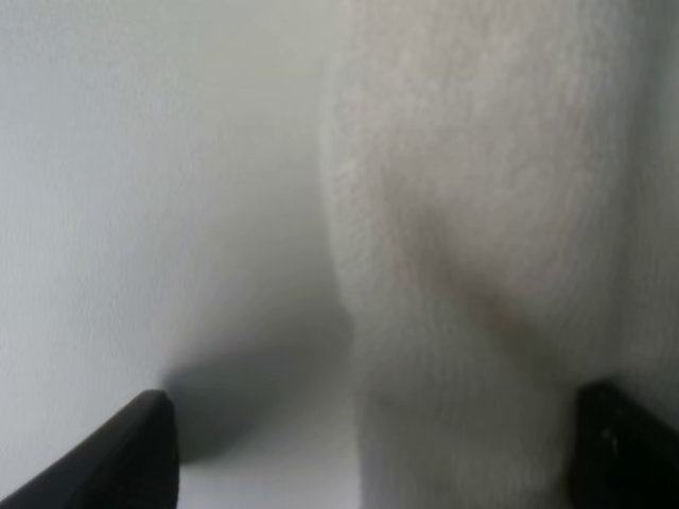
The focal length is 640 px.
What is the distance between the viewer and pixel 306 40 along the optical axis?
10.3cm

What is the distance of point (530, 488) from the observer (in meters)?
0.11

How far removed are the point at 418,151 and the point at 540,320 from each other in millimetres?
34

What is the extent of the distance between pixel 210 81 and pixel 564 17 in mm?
55

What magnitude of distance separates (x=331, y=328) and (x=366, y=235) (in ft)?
0.07

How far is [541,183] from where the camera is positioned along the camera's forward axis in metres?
0.10

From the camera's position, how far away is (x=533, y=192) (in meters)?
0.10

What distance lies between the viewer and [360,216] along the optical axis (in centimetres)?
10.7

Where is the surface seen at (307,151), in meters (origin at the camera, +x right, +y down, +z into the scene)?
(-0.005, -0.017, 0.108)

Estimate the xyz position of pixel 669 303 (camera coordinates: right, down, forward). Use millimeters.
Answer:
(54, 8, 105)

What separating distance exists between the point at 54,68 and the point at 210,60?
0.083 feet

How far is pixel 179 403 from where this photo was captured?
12.1cm

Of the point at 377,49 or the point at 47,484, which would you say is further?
the point at 377,49

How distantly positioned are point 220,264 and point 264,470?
4.2 cm

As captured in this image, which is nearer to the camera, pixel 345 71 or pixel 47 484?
pixel 47 484

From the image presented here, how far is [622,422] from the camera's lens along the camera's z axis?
0.09 m

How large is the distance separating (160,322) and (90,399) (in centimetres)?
2.1

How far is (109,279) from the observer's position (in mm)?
116

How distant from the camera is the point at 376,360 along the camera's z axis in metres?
0.11

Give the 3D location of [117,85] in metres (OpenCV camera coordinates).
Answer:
(-0.036, -0.027, 0.106)
